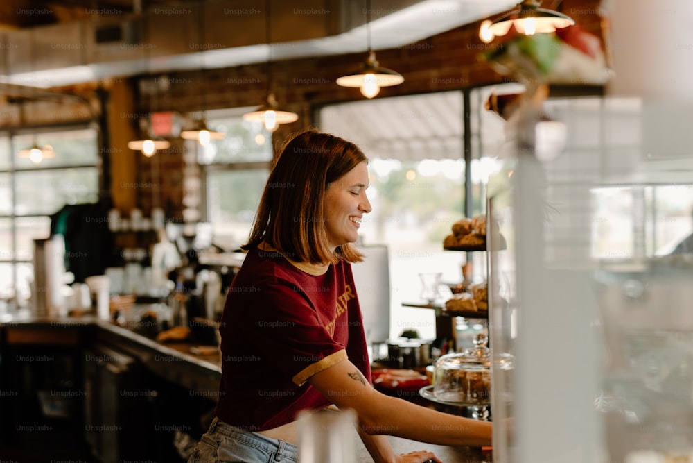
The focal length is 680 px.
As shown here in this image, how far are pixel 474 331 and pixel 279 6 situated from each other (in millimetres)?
3114

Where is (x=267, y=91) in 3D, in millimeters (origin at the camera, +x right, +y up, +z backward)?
(-740, 1305, -6355)

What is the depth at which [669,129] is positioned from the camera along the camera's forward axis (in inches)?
24.7

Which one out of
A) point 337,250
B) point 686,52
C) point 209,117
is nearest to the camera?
point 686,52

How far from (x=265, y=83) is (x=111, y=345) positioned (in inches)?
114

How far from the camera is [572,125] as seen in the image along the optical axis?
61cm

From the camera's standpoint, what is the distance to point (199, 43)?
18.2ft

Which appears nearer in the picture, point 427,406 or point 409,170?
point 427,406

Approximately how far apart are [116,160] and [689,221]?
7158 mm

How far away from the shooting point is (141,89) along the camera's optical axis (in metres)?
7.14

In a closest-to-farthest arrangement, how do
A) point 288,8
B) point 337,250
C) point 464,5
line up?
1. point 337,250
2. point 464,5
3. point 288,8

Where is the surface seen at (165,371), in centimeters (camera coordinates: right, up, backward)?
(-98, -75, -370)

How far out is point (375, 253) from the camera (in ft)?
11.4

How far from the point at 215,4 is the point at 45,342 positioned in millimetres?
2911

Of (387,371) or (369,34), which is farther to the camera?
(369,34)

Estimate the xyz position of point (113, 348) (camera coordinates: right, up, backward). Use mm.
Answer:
(-1575, -791, -4605)

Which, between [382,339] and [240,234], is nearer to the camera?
[382,339]

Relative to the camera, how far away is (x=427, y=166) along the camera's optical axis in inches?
222

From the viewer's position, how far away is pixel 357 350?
6.14 ft

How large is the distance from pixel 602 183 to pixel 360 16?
4343 mm

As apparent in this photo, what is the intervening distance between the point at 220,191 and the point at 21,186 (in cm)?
259

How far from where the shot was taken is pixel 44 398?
5.00 meters

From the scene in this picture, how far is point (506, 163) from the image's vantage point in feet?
2.54
